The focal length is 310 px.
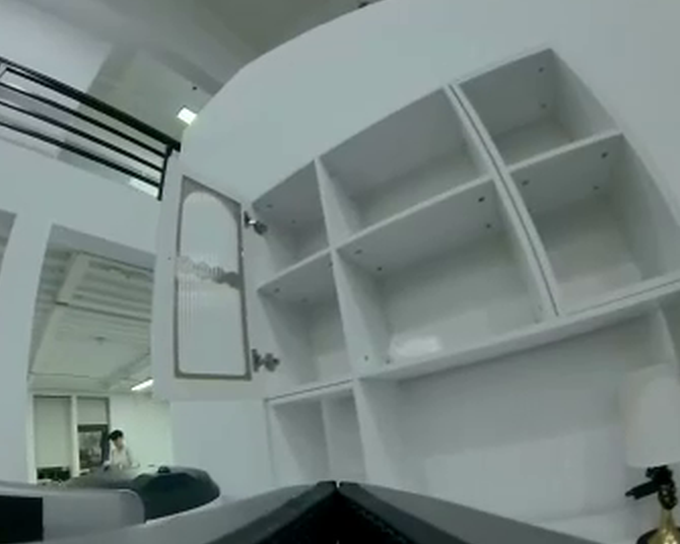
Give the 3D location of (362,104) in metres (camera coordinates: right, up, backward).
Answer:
(0.090, 0.688, -1.229)

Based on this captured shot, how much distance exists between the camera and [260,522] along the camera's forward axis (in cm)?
6.0

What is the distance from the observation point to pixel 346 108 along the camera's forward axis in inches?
50.29

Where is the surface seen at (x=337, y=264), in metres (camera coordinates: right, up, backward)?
(-0.005, 0.018, -0.761)

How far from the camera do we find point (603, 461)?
48.5cm

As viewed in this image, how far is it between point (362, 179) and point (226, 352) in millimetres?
678

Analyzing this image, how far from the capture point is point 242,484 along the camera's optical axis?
42.16 inches

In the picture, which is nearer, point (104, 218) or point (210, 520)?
point (210, 520)

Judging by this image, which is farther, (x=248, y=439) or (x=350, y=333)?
(x=248, y=439)

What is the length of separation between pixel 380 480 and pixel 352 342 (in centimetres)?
31.2

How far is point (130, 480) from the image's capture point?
692 millimetres

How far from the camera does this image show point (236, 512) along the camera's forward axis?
65 millimetres

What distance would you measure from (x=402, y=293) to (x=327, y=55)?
1.39 metres

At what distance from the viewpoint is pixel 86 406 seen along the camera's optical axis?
4419 millimetres

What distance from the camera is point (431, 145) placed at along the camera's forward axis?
2.994 ft

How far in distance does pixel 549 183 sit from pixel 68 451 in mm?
7519

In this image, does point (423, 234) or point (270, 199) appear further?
point (270, 199)

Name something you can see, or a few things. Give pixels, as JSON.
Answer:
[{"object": "small lamp", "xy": [668, 520]}, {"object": "white pack", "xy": [417, 352]}]
